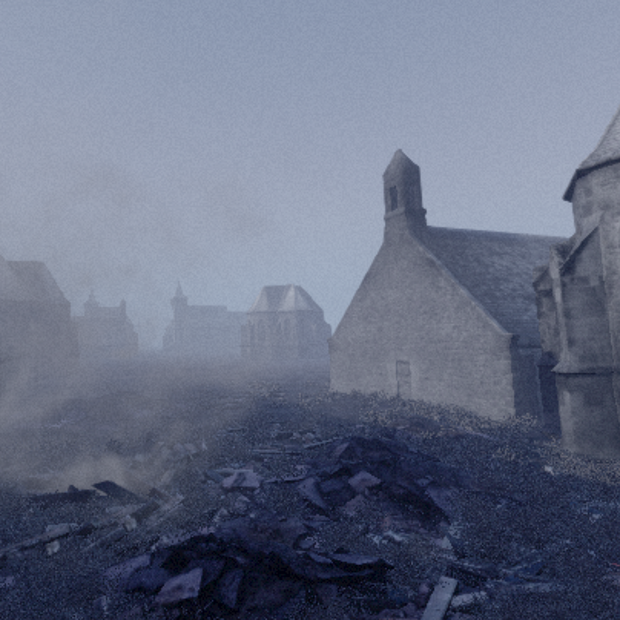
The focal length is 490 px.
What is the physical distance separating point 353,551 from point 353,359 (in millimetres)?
21979

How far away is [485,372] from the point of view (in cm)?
2063

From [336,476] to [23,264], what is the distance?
167 feet

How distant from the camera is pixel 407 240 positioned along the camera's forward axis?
2513cm

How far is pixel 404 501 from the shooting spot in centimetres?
969

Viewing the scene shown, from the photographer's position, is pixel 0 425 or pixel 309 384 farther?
pixel 309 384

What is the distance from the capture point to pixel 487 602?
6243 millimetres

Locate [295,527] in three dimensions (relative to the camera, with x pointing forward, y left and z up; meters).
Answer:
(8.41, 0.29, -3.54)

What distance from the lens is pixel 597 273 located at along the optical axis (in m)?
13.2

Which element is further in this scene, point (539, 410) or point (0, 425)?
point (539, 410)

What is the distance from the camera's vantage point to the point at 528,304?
2308cm

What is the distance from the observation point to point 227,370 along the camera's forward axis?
54.2 m

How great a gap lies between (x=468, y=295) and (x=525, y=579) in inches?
618

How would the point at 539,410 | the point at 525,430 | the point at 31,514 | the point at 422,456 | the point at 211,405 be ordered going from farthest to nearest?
the point at 211,405 → the point at 539,410 → the point at 525,430 → the point at 422,456 → the point at 31,514

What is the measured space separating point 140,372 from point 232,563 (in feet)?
170

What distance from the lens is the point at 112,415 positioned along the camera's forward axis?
2043cm

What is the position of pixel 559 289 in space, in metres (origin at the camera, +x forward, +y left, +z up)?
(13.34, -6.32, 0.59)

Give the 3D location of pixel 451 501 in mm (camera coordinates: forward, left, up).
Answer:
(9567, -2515, -3434)

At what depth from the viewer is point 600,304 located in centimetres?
1321

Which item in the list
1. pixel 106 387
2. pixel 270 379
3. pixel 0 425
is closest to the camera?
pixel 0 425

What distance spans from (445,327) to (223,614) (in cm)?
1860

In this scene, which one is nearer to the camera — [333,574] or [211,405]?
[333,574]

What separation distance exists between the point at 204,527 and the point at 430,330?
17.2 metres
